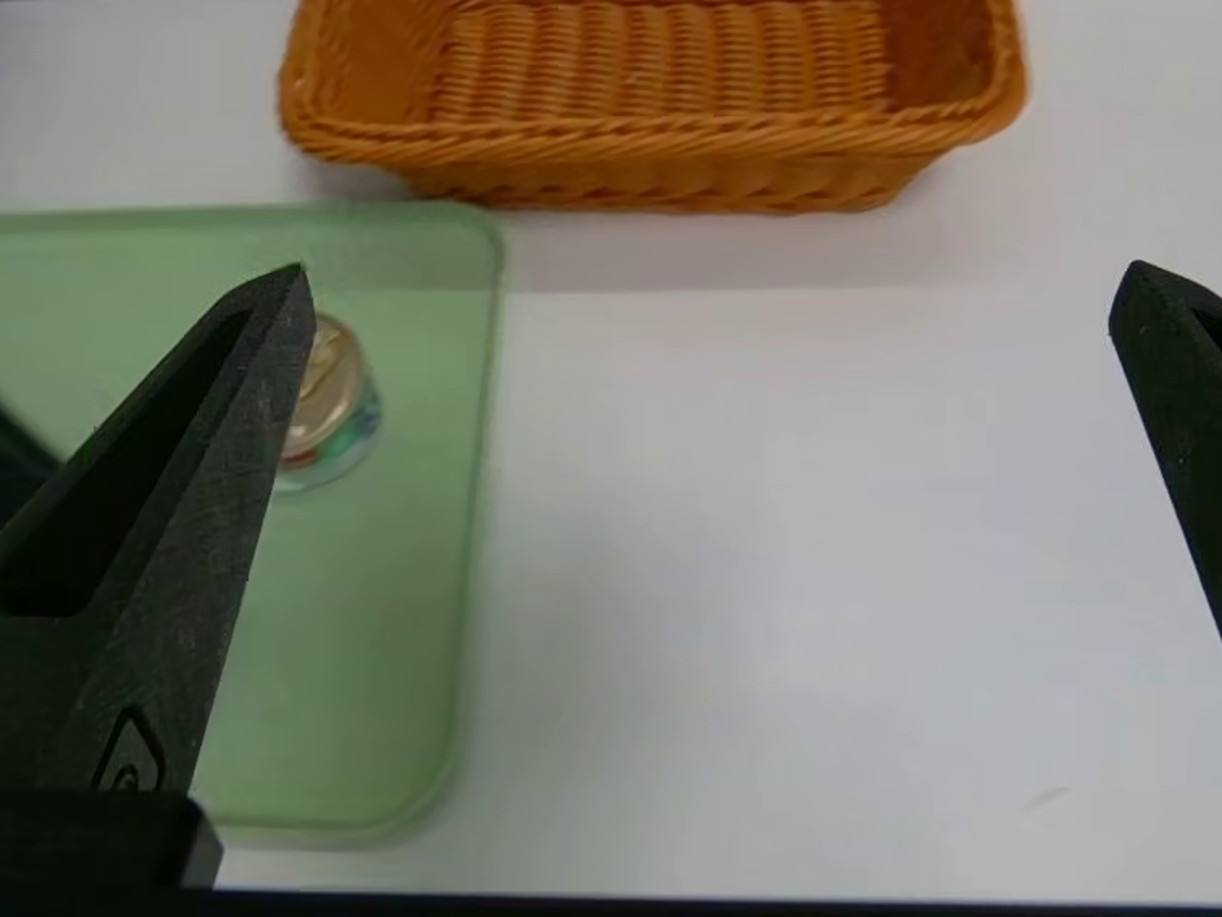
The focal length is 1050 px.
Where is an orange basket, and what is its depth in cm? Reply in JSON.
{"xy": [643, 18], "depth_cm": 53.5}
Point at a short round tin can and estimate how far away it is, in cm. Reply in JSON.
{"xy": [333, 427], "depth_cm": 40.0}
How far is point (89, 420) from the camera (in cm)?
44.9
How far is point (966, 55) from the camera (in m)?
0.425
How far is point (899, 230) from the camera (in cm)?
46.6
